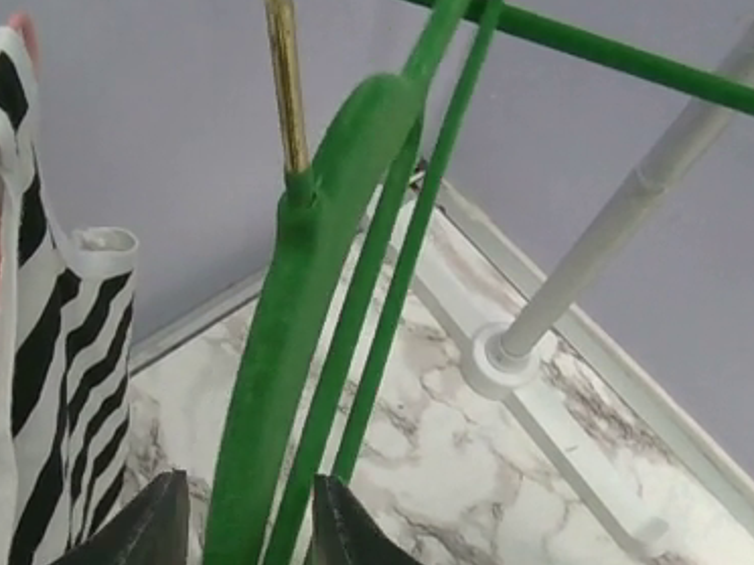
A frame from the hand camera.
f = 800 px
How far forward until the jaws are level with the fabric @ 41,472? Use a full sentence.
The axial distance from the jaws to the fabric @ 41,472 is 8.7 cm.
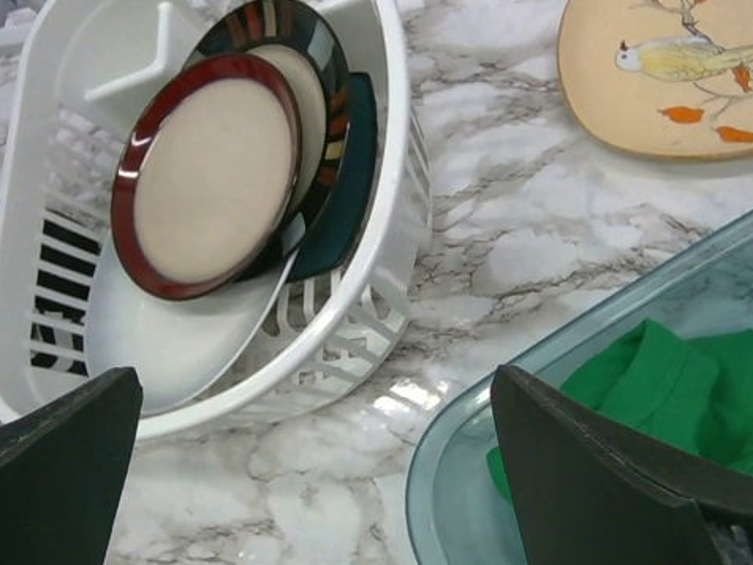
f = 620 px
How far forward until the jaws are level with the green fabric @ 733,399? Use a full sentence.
The axial distance from the jaws to the green fabric @ 733,399 is 8.8 cm.
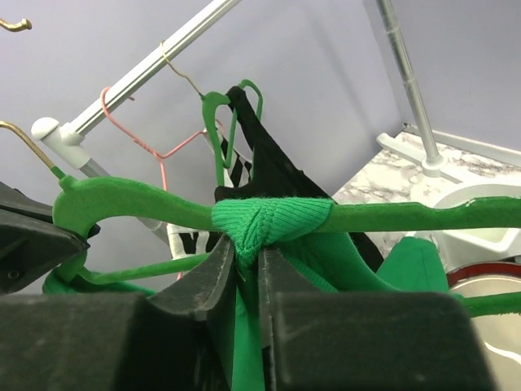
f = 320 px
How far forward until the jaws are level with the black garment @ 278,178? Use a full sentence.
The axial distance from the jaws to the black garment @ 278,178 is 27.1 cm.
